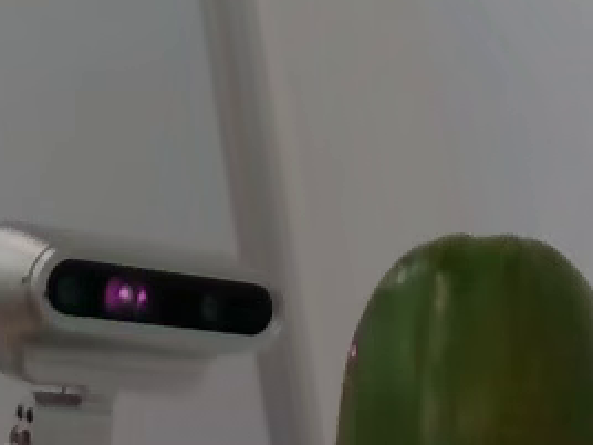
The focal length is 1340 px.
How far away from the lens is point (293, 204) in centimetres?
101.7

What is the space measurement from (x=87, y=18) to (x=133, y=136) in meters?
0.10

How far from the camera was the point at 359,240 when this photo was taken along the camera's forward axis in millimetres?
934

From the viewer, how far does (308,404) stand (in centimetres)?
104.5

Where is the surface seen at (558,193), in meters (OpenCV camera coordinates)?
(0.137, -0.015, 0.724)

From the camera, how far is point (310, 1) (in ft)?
3.05

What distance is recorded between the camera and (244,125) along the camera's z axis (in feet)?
3.38

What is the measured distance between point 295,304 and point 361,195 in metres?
0.15

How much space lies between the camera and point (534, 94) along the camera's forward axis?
2.380 ft

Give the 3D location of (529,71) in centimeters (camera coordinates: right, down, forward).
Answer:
(12.2, -8.0, 72.3)

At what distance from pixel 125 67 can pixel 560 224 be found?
397 millimetres

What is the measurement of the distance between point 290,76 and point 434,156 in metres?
0.19

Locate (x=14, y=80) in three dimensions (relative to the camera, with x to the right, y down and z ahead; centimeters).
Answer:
(-21.0, -10.6, 98.5)

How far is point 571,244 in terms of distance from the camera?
726 mm

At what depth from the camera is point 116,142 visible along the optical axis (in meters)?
1.00

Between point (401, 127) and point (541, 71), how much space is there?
0.501 feet

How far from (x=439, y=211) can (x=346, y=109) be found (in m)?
0.12

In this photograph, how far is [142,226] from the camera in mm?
1002
